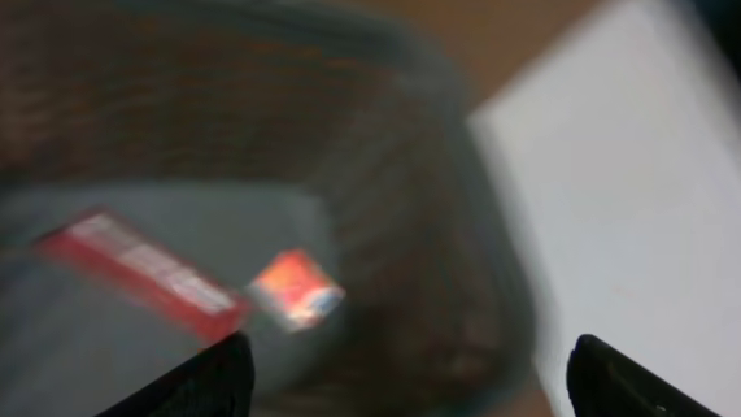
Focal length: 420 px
Q1. Can I get the width of the red pack located at 139,270?
A1. 4.9 cm

Q2. Determine the length of the red pack located at 139,270.
A2. 17.8 cm

Q3. What's the range from the camera to the red pack located at 139,270?
A3. 38.9 cm

